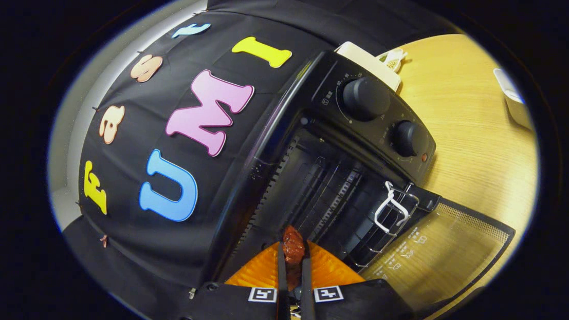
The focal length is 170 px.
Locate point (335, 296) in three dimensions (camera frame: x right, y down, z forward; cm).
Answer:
(2.3, 7.1, 4.9)

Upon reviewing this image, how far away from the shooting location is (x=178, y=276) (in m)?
0.57

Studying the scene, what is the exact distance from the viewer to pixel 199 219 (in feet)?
2.13

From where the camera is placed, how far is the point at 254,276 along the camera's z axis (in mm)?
75

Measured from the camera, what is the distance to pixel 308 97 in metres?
0.10

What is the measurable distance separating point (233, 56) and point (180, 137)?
0.51m

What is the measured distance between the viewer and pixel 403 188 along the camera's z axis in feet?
0.47

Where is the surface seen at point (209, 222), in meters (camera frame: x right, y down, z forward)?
(-0.342, 0.312, 0.655)

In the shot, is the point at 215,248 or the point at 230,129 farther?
the point at 230,129

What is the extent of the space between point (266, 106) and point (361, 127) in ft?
2.08

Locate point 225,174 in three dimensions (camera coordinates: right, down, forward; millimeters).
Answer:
(-248, 68, 673)

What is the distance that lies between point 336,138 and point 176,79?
864 mm

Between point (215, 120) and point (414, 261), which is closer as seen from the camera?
point (414, 261)

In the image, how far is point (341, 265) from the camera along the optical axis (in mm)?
84

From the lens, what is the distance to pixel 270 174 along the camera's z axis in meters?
0.10

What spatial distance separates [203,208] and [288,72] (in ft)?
2.64

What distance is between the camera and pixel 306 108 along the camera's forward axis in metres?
0.10

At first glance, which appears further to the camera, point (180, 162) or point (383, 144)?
point (180, 162)

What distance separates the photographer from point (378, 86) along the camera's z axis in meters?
0.10

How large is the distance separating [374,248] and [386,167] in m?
0.10
